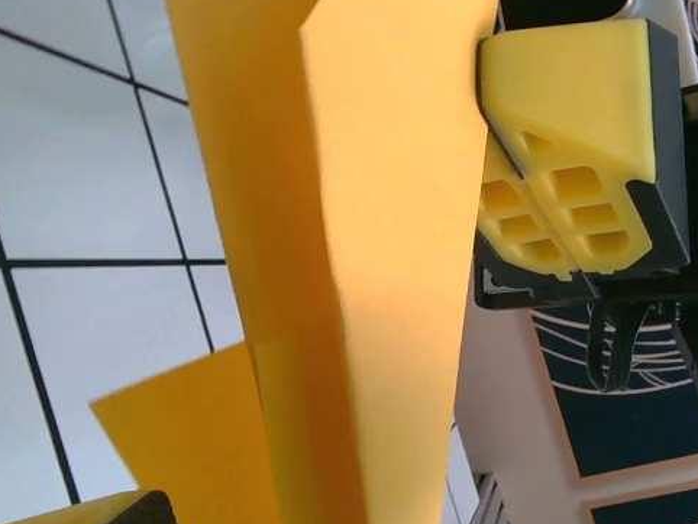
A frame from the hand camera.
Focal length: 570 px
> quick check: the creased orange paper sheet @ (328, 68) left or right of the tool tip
Looks like left.
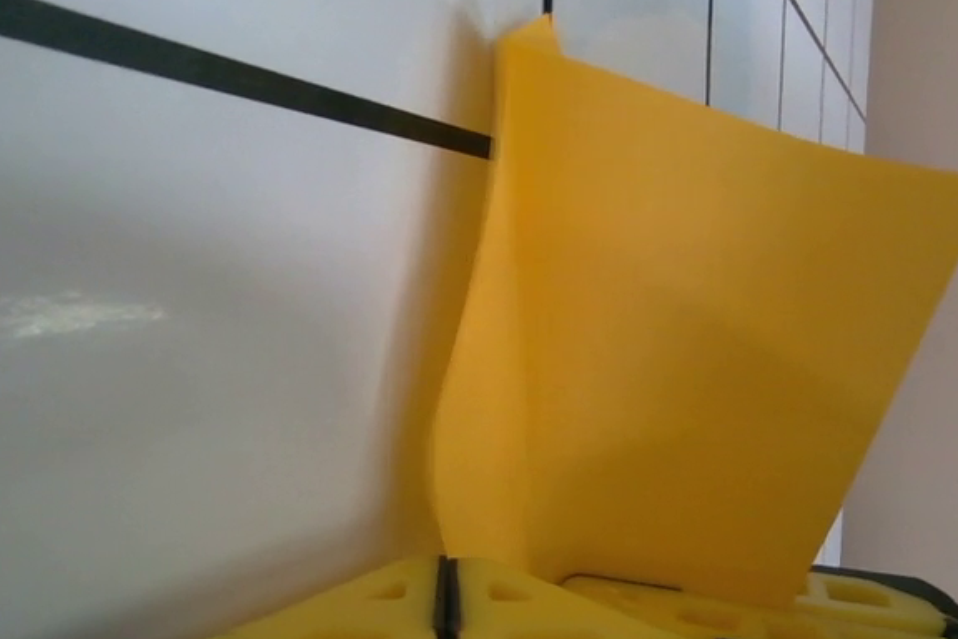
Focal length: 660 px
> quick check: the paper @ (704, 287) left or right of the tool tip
Looks like right.
